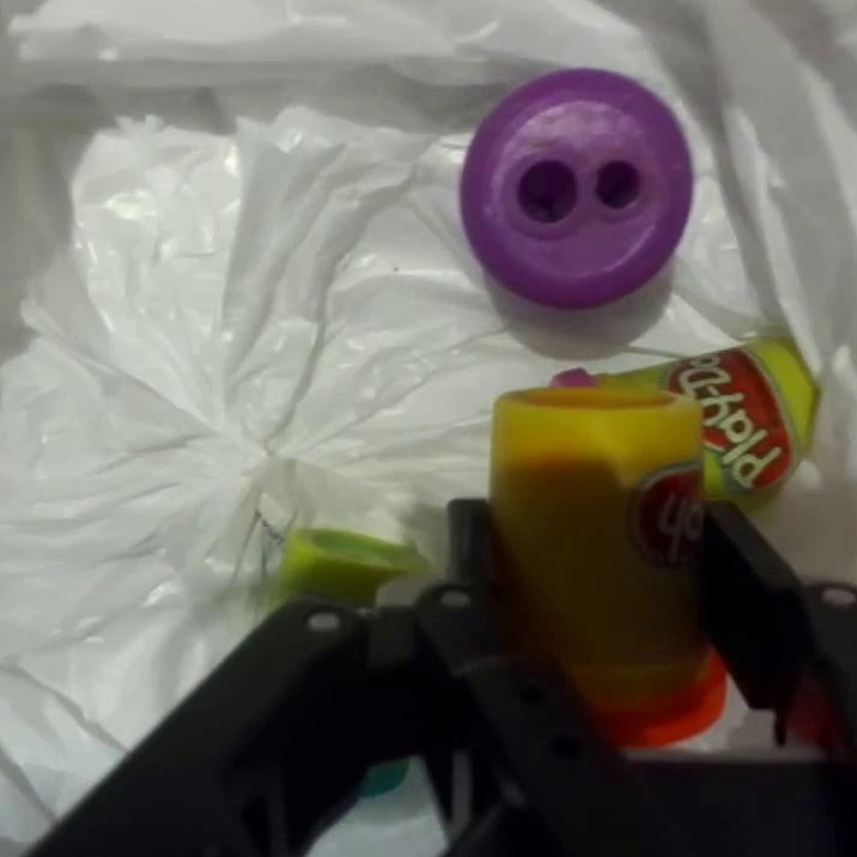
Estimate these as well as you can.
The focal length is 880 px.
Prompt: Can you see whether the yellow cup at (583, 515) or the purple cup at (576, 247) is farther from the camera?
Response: The purple cup is the more distant one.

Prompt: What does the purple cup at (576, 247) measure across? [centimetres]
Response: Around 4.4 centimetres, I'd say.

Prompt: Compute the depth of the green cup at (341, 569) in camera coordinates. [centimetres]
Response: About 20.9 centimetres from the camera.

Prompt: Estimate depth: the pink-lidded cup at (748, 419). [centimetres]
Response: 18.9 centimetres, roughly.

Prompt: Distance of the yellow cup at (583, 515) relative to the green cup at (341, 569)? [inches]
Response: About 3.2 inches apart.

